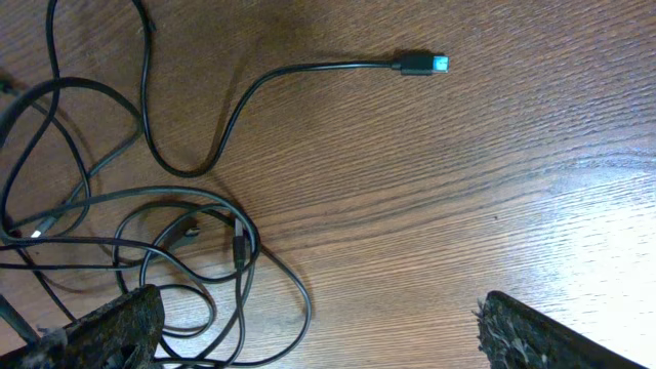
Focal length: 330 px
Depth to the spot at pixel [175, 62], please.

206 millimetres, roughly.

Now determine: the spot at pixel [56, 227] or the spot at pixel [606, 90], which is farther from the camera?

The spot at pixel [56, 227] sits farther back.

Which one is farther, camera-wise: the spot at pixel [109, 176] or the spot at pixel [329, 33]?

The spot at pixel [109, 176], it's more distant.

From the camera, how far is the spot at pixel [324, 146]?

The spot at pixel [324, 146] sits about 198 millimetres away.

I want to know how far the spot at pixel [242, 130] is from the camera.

Somewhere near 209 millimetres.

